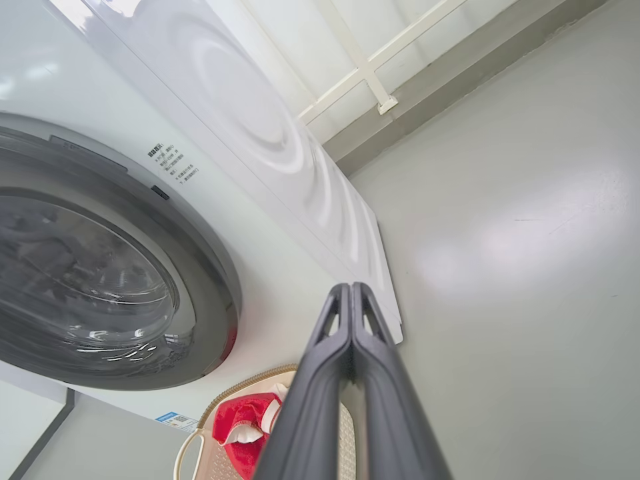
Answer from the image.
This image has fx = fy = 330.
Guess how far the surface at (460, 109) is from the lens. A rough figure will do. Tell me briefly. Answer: The surface at (460, 109) appears at a camera distance of 104 centimeters.
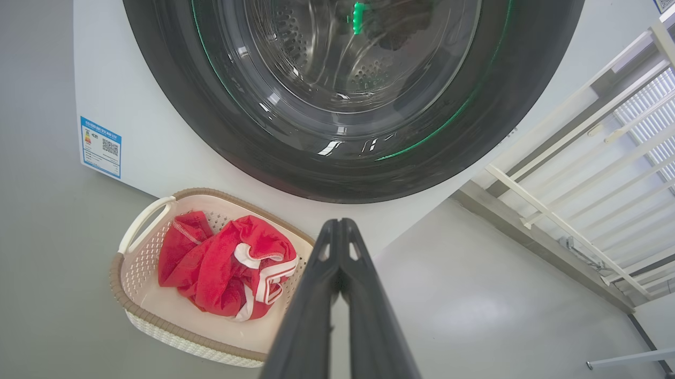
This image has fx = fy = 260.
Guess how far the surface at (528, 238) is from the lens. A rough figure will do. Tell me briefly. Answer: The surface at (528, 238) appears at a camera distance of 148 centimeters.
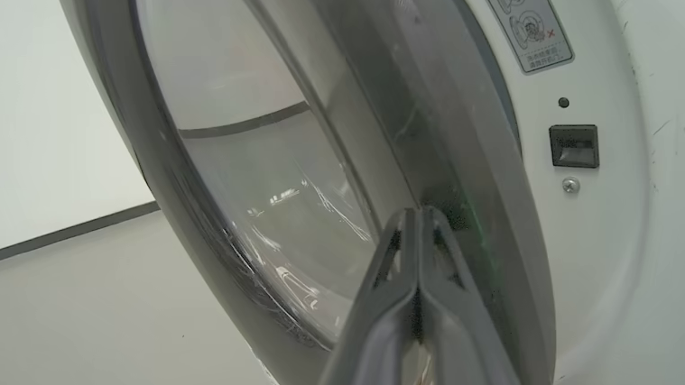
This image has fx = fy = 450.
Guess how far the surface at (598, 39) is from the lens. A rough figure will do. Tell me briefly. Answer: The surface at (598, 39) appears at a camera distance of 16 centimeters.
